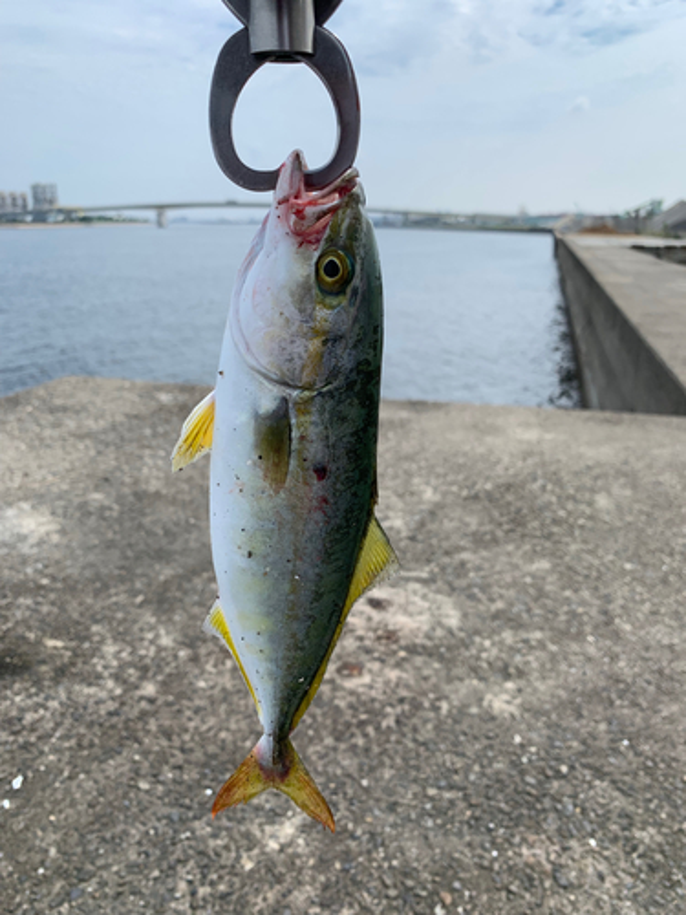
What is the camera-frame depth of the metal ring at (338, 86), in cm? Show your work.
Edge pixels: (317, 27), (317, 191)
Physical span across the view ≈ 6.0 cm
Span in the image = 191 - 27 = 164 px
Focal length ≈ 650 px
Depth = focal length * physical span / span in the image = 650 * 6.0 / 164 = 23.8 cm
